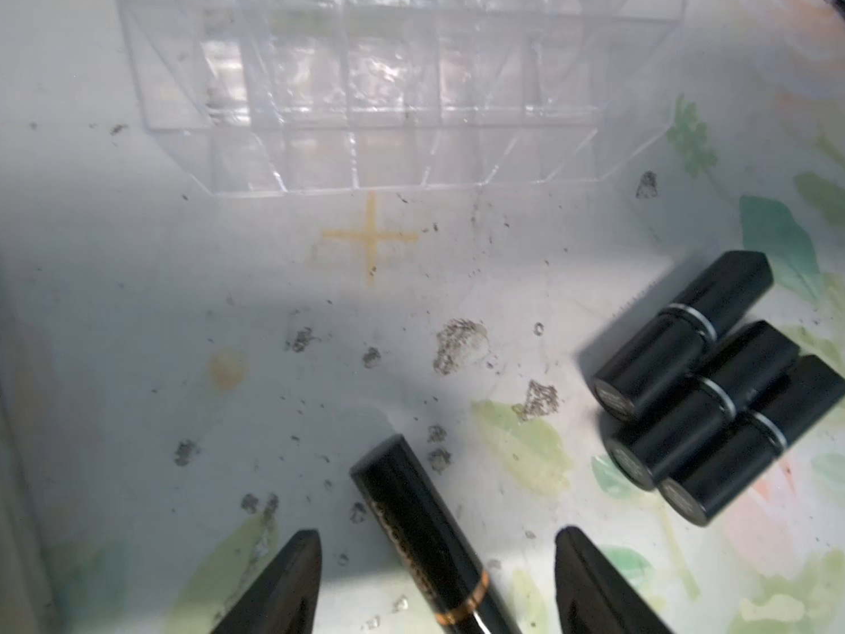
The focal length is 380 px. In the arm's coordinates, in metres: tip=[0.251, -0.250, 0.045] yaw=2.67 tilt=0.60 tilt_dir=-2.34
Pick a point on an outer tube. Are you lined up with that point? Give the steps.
Outer tube: pixel (394, 484)
Spot straight below the gripper: (426, 509)
Offset right in the picture ~ -0.009 m
Offset up in the picture ~ 0.008 m
Picture right, in the arm's axes = (cos(yaw), sin(yaw)) = (cos(2.67), sin(2.67)) = (-0.891, 0.454)
Picture up, in the arm's axes = (-sin(yaw), cos(yaw)) = (-0.454, -0.891)
Move = offset right * picture right + offset up * picture up = -0.009 * (-0.891, 0.454) + 0.008 * (-0.454, -0.891) = (0.004, -0.011) m
Target = tip + move = (0.251, -0.250) + (0.004, -0.011) = (0.255, -0.261) m
Distance to move = sqrt(0.004**2 + (-0.011)**2) = 0.012 m
Lined up (within 0.02 m)? 0.012 < 0.02, so yes
